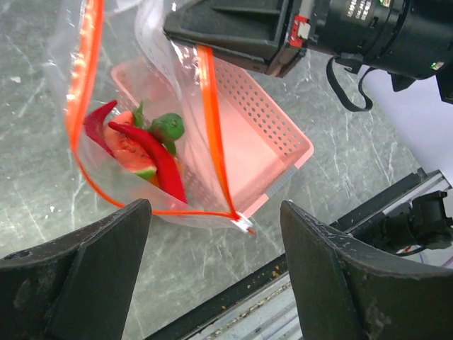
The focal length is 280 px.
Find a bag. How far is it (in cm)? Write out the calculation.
Pixel: (93, 40)
Opposite edges: (68, 135), (217, 101)
Size in the image = √((217 − 68)² + (135 − 101)²) = 153 px
True size ≈ 9.4 cm
Distance = focal length × true size / size in the image = 280 × 9.4 / 153 = 17.2 cm
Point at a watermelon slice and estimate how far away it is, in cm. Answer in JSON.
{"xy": [128, 151], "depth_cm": 30.6}
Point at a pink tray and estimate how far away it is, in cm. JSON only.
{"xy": [266, 148], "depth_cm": 54.6}
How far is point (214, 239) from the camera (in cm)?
44.3
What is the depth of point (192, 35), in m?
0.188
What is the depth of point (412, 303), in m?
0.049
